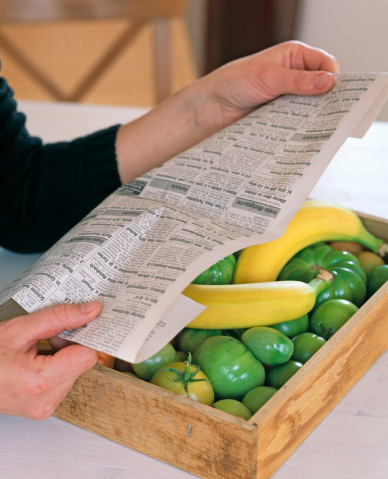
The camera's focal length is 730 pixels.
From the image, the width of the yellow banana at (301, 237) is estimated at 3 cm.
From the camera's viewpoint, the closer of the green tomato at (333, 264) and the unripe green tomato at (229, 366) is the unripe green tomato.
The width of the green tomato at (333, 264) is 8 cm.
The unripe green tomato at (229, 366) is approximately 6 cm in width.
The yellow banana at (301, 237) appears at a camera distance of 77 cm.
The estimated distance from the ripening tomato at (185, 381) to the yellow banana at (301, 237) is 24 cm.
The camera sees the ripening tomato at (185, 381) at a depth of 59 cm.
